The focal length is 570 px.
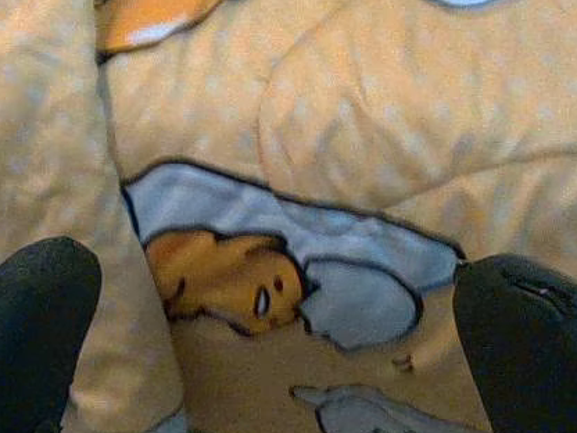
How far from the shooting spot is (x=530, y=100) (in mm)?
365

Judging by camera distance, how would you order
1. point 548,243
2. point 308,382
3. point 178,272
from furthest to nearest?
point 308,382, point 178,272, point 548,243

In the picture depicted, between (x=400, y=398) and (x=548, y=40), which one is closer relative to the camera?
(x=548, y=40)

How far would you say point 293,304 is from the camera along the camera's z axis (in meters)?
0.427

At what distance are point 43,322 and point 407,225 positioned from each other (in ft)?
1.075

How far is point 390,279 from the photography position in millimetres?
400

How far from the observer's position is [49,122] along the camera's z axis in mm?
390

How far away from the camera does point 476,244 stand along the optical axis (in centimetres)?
37.3

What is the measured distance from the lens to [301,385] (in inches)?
20.69

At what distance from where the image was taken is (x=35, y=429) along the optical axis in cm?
7.0

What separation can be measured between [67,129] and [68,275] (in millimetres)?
339

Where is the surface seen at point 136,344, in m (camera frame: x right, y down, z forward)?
(-0.125, 0.106, 0.455)

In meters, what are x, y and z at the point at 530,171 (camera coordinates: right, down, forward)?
(0.145, -0.027, 0.357)

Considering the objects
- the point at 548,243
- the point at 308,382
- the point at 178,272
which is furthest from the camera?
the point at 308,382

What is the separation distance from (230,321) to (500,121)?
0.813 ft

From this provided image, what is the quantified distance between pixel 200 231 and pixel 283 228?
2.50 inches

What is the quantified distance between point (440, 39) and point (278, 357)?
283 millimetres

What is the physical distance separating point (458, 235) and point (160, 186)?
210 millimetres

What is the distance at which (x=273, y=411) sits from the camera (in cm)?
57.8

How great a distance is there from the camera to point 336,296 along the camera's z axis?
1.365ft

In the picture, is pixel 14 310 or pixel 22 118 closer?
pixel 14 310

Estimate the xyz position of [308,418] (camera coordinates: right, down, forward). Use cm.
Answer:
(2.0, 20.7, 58.0)

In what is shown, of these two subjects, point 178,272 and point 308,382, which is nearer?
point 178,272
